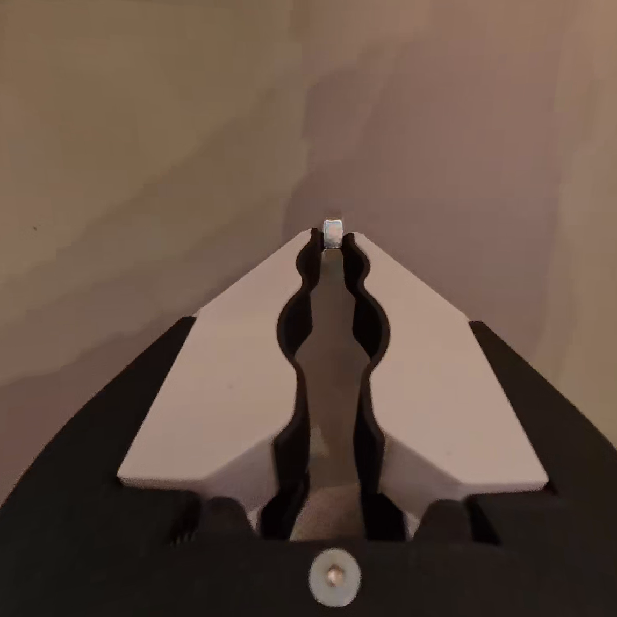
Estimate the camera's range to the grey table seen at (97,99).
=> 0.189m
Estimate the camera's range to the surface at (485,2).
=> 0.138m
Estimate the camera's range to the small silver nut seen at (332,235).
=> 0.147m
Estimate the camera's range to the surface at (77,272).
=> 0.197m
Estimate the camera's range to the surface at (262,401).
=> 0.078m
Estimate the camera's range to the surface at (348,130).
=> 0.156m
